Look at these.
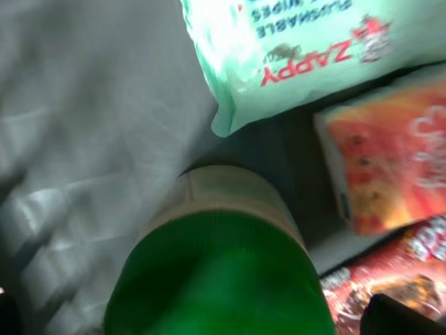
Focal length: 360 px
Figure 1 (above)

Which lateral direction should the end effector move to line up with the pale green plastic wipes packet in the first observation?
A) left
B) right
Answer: B
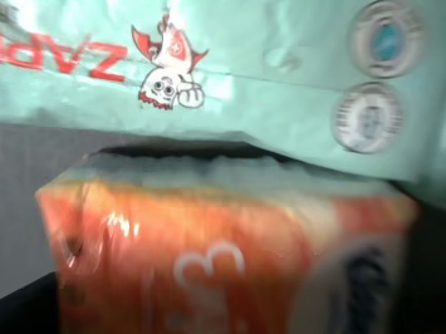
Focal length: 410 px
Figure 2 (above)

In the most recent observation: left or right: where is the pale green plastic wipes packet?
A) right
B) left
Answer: A
